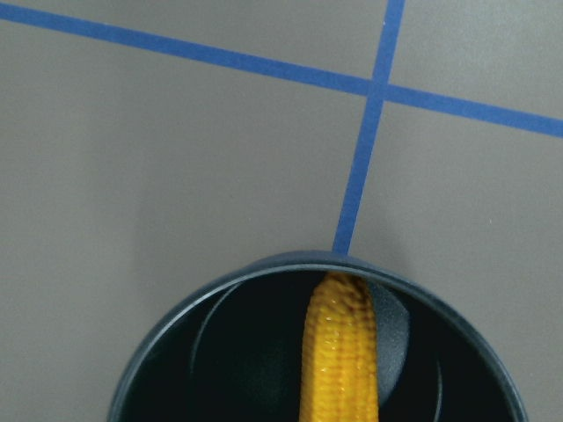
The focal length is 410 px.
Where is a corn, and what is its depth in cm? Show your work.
Location: (339, 371)
Edge pixels: (303, 346), (376, 346)
Span in pixels = 376 - 303 = 73 px
Actual span ≈ 3.8 cm
Distance from the camera = focal length * actual span / span in pixels = 410 * 3.8 / 73 = 21.3 cm
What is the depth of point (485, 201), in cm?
23.9
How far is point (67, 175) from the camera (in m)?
0.254
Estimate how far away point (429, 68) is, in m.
0.239
